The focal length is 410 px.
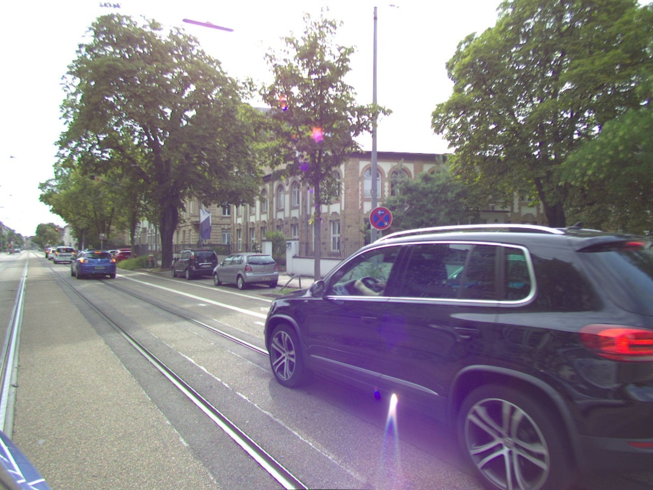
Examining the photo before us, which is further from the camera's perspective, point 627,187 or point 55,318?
point 627,187

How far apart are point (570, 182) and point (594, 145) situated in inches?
62.6

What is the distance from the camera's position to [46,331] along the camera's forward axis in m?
7.43

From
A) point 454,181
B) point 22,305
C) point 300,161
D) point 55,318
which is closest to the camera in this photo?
point 55,318

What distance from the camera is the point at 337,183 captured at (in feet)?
46.9

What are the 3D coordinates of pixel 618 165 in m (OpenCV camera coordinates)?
(10.72, -2.84, 14.93)

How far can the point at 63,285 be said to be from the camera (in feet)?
58.2

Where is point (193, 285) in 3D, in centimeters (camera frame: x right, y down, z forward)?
(-622, 185, 1904)

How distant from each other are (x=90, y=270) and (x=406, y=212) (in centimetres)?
1602

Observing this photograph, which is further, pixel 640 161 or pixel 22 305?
pixel 640 161

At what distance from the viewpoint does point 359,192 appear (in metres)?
27.9

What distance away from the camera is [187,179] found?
78.7ft

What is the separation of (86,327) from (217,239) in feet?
151

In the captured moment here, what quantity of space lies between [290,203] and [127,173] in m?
12.5

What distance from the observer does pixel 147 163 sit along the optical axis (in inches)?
1034

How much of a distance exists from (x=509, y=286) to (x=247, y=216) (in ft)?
130

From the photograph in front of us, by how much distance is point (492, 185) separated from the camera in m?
21.5

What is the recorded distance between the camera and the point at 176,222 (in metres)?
28.8

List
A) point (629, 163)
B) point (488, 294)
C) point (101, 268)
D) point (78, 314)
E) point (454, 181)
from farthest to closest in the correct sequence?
1. point (454, 181)
2. point (101, 268)
3. point (629, 163)
4. point (78, 314)
5. point (488, 294)

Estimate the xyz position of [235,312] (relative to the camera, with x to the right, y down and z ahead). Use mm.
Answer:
(-2261, 1612, 10092)

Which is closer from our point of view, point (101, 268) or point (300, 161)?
point (300, 161)

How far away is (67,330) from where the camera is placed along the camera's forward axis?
7426 millimetres

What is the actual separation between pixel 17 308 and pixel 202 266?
425 inches
